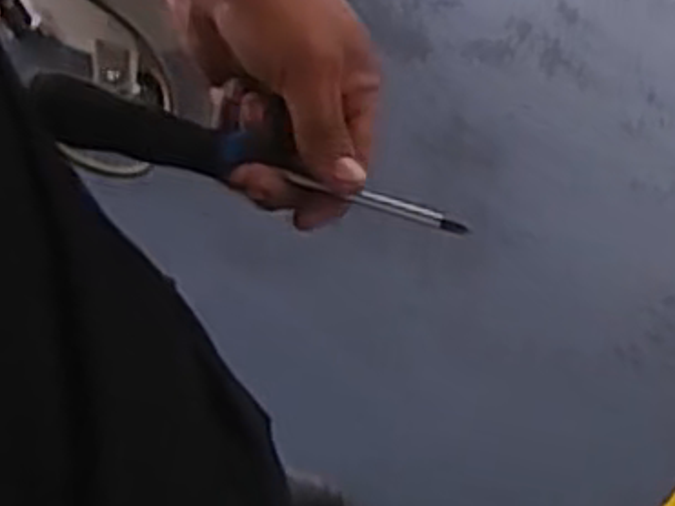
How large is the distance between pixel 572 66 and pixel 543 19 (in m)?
0.10

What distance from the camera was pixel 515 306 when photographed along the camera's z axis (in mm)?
1622

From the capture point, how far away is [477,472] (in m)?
1.50

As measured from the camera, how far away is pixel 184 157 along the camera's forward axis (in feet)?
1.68

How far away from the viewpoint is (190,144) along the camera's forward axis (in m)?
0.51

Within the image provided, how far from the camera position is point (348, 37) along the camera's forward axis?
513mm

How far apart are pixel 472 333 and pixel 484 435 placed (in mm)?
160

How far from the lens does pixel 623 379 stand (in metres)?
1.54

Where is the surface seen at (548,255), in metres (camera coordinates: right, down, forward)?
(0.315, 0.004, 1.649)

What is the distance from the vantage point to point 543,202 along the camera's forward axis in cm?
169.3

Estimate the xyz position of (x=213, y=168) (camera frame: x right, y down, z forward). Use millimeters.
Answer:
(-54, -37, 509)

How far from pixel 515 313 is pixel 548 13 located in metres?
0.55

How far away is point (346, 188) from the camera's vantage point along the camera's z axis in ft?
1.64

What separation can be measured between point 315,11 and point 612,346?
1172 millimetres

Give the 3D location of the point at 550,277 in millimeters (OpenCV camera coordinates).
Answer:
(315, 36, 1632)

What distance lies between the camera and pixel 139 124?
506 mm
